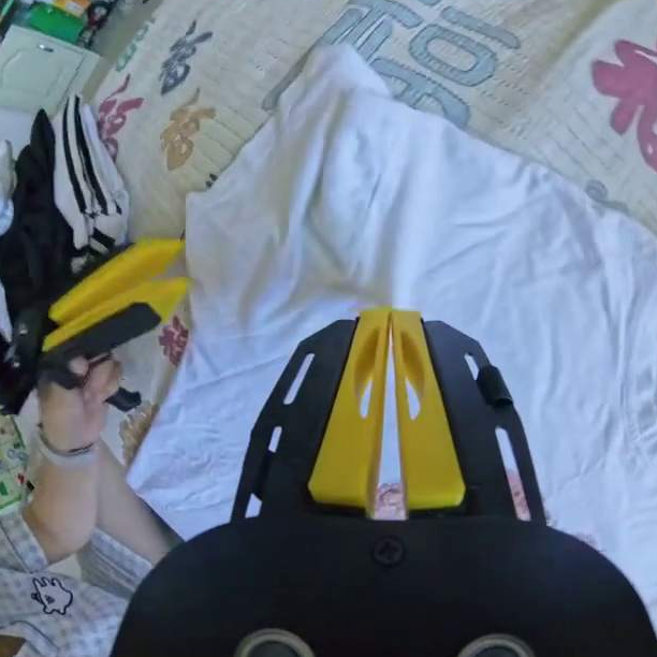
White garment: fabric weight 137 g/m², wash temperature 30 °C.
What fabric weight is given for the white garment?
137 g/m²
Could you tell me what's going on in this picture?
A white garment is spread on a bed cover decorated with colourful characters, with a black and yellow gripper over it and a person at the left holding a similar gripper.
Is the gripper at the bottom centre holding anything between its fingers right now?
Nothing, its fingers look empty
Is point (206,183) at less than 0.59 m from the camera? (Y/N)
Y
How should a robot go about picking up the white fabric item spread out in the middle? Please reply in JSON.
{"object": "white garment", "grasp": "pinch an edge or corner", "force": "gentle", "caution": "avoid catching the bed cover underneath"}
